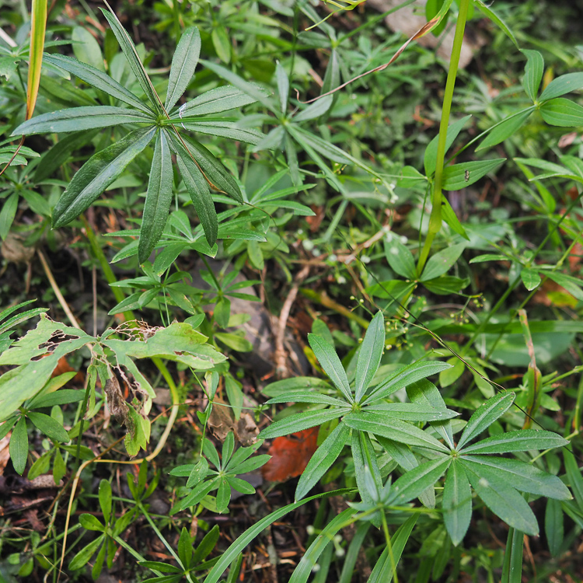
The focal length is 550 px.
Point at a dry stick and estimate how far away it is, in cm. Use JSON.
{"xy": [377, 69], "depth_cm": 20.4}
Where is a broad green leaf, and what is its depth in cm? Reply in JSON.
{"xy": [80, 120], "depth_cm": 17.9}
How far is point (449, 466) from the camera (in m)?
0.189
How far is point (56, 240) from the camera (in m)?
0.272
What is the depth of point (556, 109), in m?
0.220
